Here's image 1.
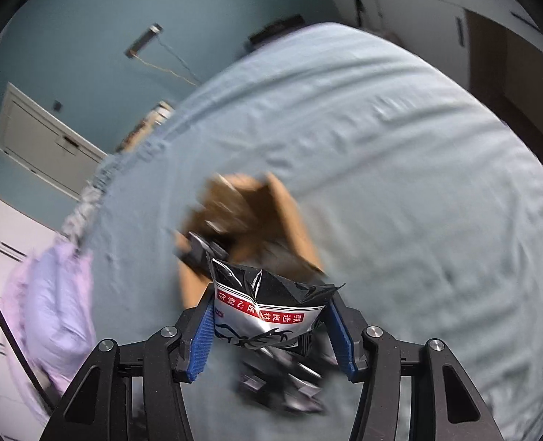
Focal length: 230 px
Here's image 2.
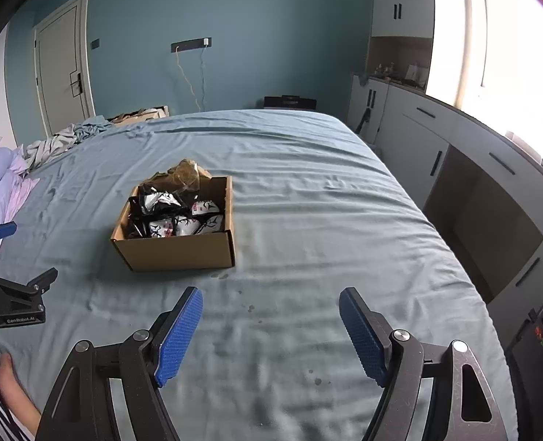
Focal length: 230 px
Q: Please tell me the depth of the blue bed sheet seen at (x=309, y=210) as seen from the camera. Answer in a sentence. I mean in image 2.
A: The blue bed sheet seen at (x=309, y=210) sits about 0.429 meters away.
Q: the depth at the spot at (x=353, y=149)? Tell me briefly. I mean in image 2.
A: Around 0.678 meters.
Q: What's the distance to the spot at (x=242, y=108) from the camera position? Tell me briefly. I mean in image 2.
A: 1.787 meters or so.
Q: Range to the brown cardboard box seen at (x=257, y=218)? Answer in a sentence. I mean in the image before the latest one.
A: I'd say 0.344 meters.
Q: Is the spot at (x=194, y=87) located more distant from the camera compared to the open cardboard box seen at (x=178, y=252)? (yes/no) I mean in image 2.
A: yes
